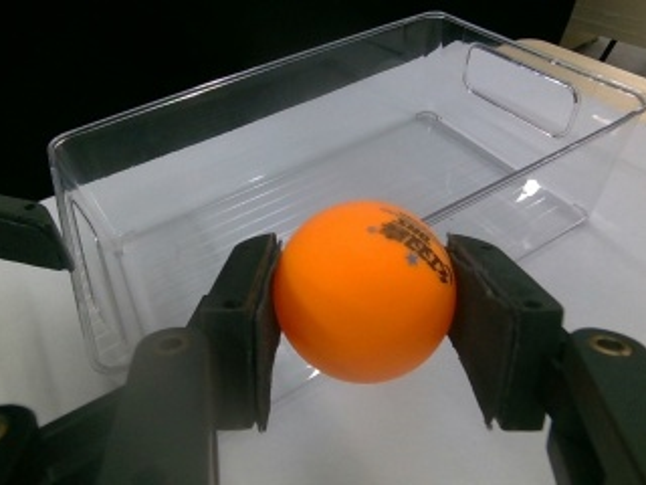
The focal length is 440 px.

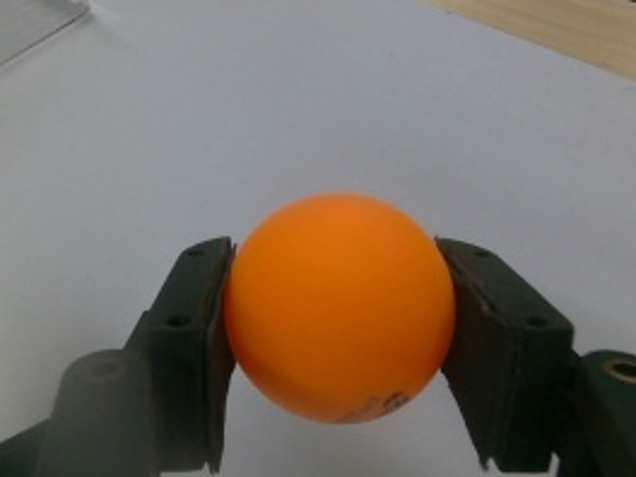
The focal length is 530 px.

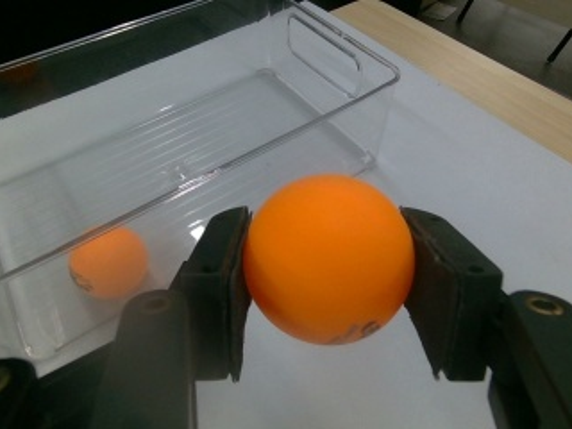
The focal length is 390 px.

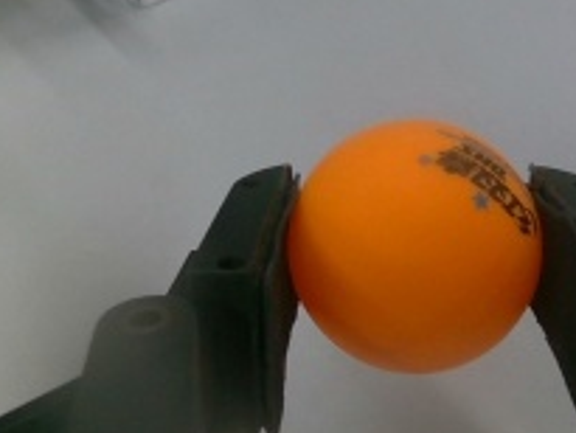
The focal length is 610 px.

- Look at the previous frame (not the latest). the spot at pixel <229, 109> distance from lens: 32.7 cm
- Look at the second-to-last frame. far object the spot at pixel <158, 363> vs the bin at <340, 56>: the bin at <340, 56>
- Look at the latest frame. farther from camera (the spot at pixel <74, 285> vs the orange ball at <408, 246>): the spot at pixel <74, 285>
